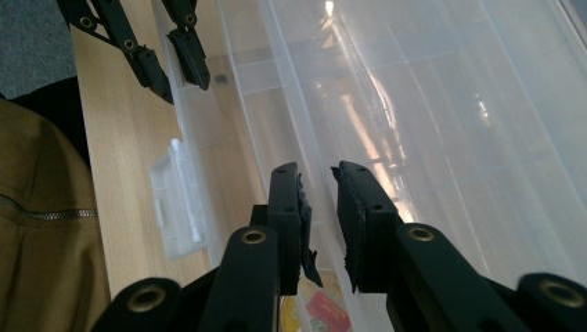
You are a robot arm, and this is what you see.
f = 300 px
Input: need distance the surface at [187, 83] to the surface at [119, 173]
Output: 0.117 meters or so.
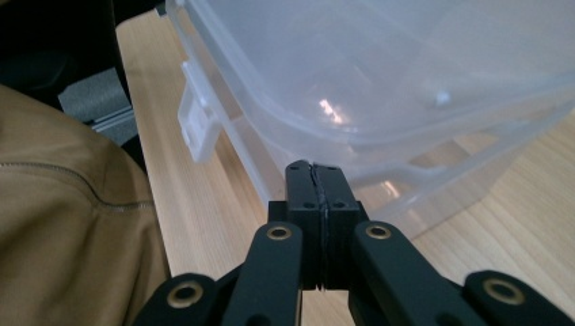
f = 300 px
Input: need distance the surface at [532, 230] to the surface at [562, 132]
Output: 0.108 meters or so.
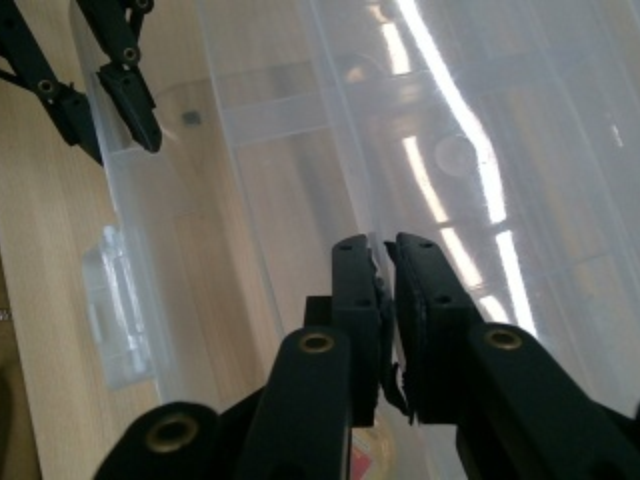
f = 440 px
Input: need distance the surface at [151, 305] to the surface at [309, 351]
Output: 0.139 meters or so.
